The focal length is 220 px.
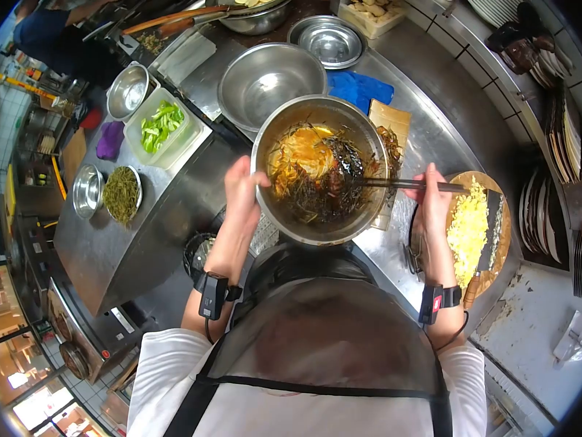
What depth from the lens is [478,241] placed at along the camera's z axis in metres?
0.424

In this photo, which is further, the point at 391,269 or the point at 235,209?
the point at 391,269

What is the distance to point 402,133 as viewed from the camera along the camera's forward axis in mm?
522

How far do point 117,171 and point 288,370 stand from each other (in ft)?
2.323

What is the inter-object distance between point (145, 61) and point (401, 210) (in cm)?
103.8

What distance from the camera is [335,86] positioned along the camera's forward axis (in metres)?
0.543

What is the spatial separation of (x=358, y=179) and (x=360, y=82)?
0.317 meters

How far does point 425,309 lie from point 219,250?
0.346m

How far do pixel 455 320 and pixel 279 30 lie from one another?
88.6 centimetres

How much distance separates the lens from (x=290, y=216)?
16.98 inches

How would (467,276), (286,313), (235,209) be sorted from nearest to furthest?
1. (286,313)
2. (235,209)
3. (467,276)

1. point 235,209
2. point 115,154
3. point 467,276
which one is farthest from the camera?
point 115,154

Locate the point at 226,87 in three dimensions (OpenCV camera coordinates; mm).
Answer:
(-169, -344, 501)

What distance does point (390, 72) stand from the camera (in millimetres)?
533

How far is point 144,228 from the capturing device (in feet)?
2.090

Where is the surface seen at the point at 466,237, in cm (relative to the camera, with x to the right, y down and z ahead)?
(43.8, 5.0, 43.1)

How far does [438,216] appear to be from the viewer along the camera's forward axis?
0.305 metres

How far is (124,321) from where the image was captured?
111.7 centimetres

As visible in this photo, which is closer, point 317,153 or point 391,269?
point 317,153

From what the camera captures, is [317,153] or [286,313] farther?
[317,153]

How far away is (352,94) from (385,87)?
4.79 inches

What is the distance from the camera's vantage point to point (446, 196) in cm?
30.4

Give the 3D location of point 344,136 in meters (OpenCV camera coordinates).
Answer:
(0.115, -0.175, 0.448)
